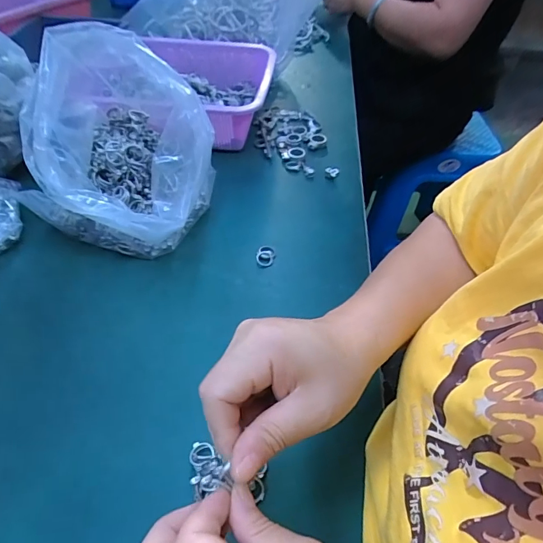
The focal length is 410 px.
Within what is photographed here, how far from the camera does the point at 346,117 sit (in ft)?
2.20

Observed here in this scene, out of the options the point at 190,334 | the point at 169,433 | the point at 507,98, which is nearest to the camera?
the point at 169,433

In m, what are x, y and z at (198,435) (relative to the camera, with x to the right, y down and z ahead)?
(-0.059, 0.133, 0.322)

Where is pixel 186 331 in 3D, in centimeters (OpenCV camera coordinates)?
(-8.5, 6.0, 40.3)

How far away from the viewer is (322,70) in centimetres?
77.1

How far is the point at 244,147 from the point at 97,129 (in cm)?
20.3

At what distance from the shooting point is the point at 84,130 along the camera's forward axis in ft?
1.56

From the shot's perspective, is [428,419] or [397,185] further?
[397,185]

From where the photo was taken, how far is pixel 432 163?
105.8 cm

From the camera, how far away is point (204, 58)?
0.68 m

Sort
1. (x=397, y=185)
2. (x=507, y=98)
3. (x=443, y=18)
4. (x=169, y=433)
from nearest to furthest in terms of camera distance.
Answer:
(x=169, y=433) → (x=443, y=18) → (x=397, y=185) → (x=507, y=98)

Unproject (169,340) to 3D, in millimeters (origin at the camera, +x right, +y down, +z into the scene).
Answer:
(-100, 68, 395)

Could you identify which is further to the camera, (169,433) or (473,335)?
(169,433)

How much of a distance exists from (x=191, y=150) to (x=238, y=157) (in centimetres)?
17.6

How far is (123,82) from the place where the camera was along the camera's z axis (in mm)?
494

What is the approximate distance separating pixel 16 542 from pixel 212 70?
649mm

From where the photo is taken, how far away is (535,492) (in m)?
0.16

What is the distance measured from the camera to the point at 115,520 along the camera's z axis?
286mm

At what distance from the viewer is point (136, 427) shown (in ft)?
1.10

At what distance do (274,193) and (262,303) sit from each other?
0.624 feet

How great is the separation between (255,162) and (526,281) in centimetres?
45.9

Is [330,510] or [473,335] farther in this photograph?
[330,510]

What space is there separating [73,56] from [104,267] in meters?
0.23
